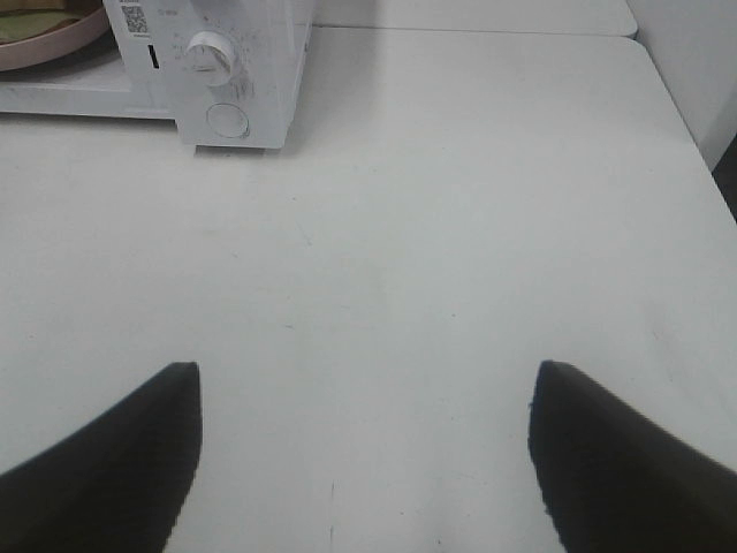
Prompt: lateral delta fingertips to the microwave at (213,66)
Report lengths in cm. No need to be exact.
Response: 11 centimetres left

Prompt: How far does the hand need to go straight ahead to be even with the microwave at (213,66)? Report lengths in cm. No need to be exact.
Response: About 36 centimetres

